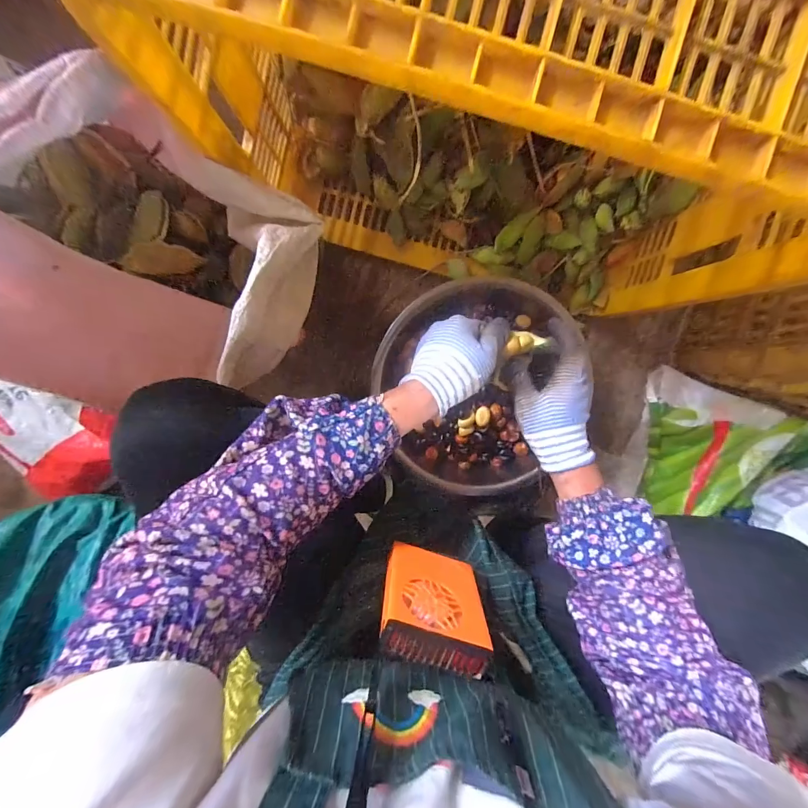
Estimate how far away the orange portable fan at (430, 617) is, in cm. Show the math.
Edge pixels: (395, 542), (479, 676)
Actual span: about 14.0 cm
Apparent span = sqrt((479 - 395)^2 + (676 - 542)^2) = 158 px
Focal length: about 350 px
Depth = focal length * actual span / apparent span = 350 * 14.0 / 158 = 31.0 cm
